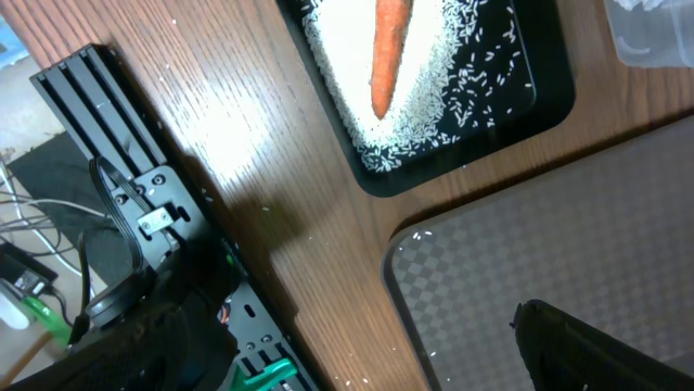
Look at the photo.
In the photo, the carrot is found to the right of the gripper.
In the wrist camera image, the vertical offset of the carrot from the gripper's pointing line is 3 inches up.
